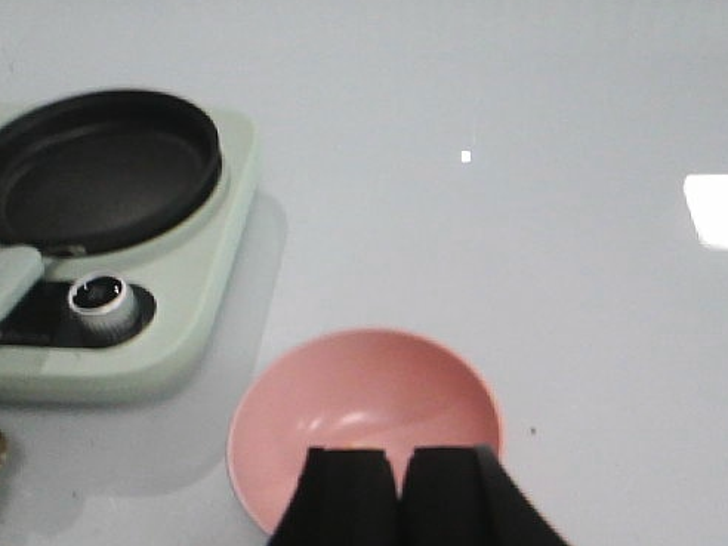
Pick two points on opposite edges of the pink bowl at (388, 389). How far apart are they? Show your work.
Physical size ≈ 13.2 cm
Opposite edges: (227, 458), (474, 372)
Apparent size = √((474 − 227)² + (458 − 372)²) = 262 px
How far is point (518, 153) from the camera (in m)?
0.596
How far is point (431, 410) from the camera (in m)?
0.403
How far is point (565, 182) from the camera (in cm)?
56.8
